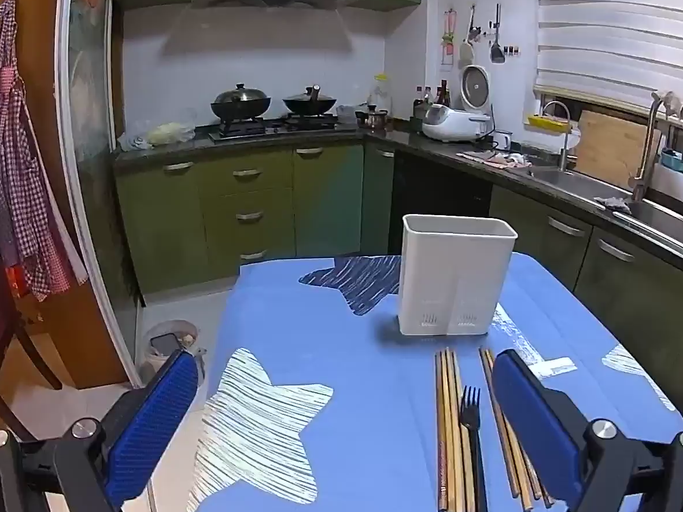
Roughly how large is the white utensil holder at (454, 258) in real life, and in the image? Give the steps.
Physical span ≈ 16.5 cm
Edges: (454, 334), (460, 216)
Apparent span = √((460 − 454)² + (334 − 216)²) = 118 px
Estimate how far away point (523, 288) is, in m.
0.598
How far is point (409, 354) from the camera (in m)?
0.451
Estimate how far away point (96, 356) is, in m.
1.082
